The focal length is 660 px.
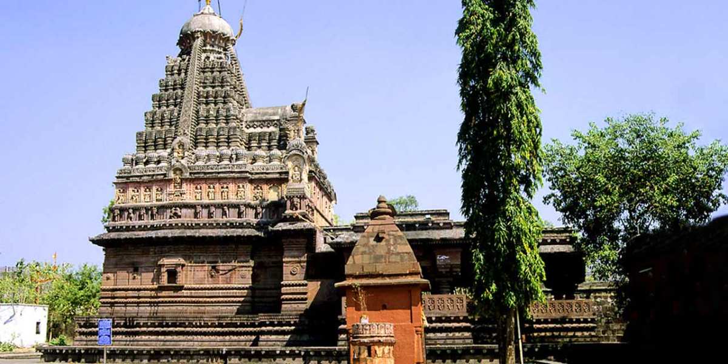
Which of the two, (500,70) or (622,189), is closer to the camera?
(500,70)

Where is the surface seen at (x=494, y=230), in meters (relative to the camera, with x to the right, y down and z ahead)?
(3.62, 1.36, 18.34)

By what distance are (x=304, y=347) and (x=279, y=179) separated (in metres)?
11.2

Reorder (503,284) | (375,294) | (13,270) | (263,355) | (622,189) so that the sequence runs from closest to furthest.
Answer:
1. (375,294)
2. (503,284)
3. (263,355)
4. (622,189)
5. (13,270)

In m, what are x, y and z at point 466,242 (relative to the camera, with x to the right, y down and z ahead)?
(4.04, 2.39, 25.89)

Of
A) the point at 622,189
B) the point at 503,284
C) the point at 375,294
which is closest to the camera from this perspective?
the point at 375,294

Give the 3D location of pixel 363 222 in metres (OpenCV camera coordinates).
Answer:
(-0.01, 1.73, 27.94)

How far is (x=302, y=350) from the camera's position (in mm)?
23797

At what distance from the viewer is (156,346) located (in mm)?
27359

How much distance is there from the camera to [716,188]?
93.9ft

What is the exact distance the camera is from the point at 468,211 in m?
19.4

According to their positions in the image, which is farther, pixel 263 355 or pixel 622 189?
pixel 622 189

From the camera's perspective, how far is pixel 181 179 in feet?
109

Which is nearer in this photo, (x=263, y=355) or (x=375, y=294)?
(x=375, y=294)

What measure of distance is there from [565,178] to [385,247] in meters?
18.0

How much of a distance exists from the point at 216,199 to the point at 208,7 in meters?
13.6

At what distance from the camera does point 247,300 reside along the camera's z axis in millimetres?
31219

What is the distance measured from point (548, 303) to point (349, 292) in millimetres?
12218

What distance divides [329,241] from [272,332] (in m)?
4.55

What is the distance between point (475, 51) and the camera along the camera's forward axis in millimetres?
18969

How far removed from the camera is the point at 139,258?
32562mm

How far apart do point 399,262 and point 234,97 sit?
24.1 metres

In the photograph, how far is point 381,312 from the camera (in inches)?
552
